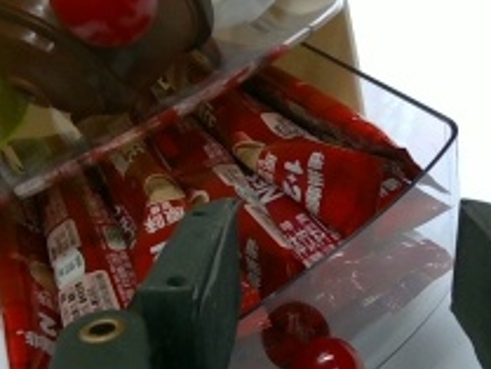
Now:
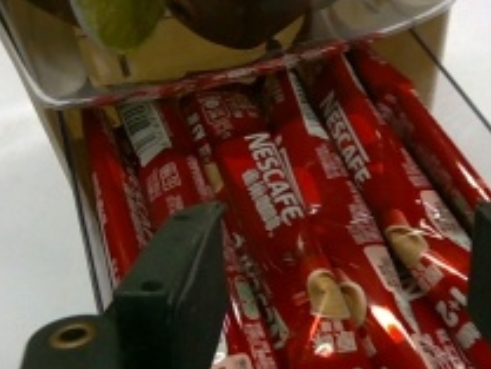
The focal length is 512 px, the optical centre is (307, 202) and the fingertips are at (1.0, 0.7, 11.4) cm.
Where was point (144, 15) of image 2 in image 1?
[0, 105]
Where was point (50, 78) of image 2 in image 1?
out of view
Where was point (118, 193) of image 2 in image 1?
[21, 292]
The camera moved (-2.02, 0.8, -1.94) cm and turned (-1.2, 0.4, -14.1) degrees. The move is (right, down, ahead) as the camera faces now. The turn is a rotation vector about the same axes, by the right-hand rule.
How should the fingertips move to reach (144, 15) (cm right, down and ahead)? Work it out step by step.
In image 1: (0, 105)
Lens distortion: small
Without the rotation = (0, 105) rotated by (1.2, -0.4, 14.1) degrees = (28, 20)
Shift in x = 28 - 144 = -116 px
Pixels from centre = 28 - 307 = -279 px
Depth = (focal length × move right - pixels from centre × move ahead) / shift = (512 × (-2.02) - (-279) × (-1.94)) / (-116) = (-1034.24 - 541.26) / (-116) = -1575.5 / (-116) = 13.6 cm
Right of the camera = (x - centre x) × depth / focal length = (144 - 307) × 13.6 / 512 = -4.3 cm
Down from the camera = (y - centre y) × depth / focal length = (15 - 202) × 13.6 / 512 = -5.0 cm
From the fingertips = (right, down, depth) - fingertips = (-4.3, -5.0, 13.6) - (1.0, 0.7, 11.4) = (-5.3, -5.7, 2.2) cm
Between the fingers? no
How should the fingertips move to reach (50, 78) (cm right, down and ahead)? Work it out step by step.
In image 1: out of view, so can't triangulate
Depth by eye ≈ 12.5 cm
Right of the camera = (x - centre x) × depth / focal length = (50 - 307) × 12.5 / 512 = -6.3 cm
Down from the camera = (y - centre y) × depth / focal length = (78 - 202) × 12.5 / 512 = -3.0 cm
From the fingertips = (right, down, depth) - fingertips = (-6.3, -3.0, 12.5) - (1.0, 0.7, 11.4) = (-7.3, -3.7, 1.1) cm
Between the fingers? no
